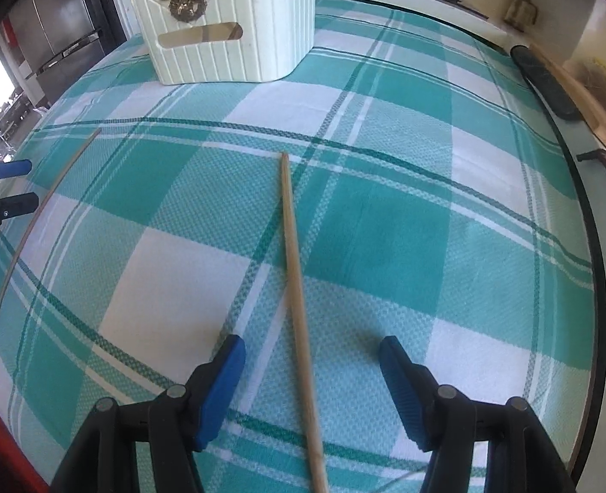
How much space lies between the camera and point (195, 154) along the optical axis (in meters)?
0.173

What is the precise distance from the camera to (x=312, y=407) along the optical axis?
0.343 ft

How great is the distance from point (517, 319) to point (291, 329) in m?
0.137

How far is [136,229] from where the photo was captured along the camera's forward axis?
14.8cm

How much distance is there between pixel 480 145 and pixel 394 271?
0.511 ft

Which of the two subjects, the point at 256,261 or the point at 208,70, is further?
the point at 208,70

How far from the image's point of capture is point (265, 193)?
156mm

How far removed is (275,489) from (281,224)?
14.2 centimetres

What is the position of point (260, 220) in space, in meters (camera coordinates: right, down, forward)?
(-0.024, -0.015, 0.148)

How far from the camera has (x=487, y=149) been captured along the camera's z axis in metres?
0.178

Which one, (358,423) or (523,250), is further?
(523,250)

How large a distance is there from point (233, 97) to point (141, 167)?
10.1 cm

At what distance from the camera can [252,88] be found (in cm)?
21.0

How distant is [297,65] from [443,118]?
151 mm

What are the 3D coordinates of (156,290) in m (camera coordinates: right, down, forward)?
(-0.083, 0.023, 0.131)

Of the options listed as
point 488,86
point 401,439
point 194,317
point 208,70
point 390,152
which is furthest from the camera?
point 488,86

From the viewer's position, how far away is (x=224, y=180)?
0.530ft

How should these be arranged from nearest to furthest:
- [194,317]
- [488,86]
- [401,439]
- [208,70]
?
[401,439], [194,317], [208,70], [488,86]

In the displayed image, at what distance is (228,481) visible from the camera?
0.087 meters

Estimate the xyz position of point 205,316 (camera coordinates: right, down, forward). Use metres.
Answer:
(-0.050, 0.035, 0.125)

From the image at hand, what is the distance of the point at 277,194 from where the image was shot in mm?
156

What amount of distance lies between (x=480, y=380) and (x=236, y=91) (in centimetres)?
28.7

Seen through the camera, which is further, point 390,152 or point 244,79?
point 244,79
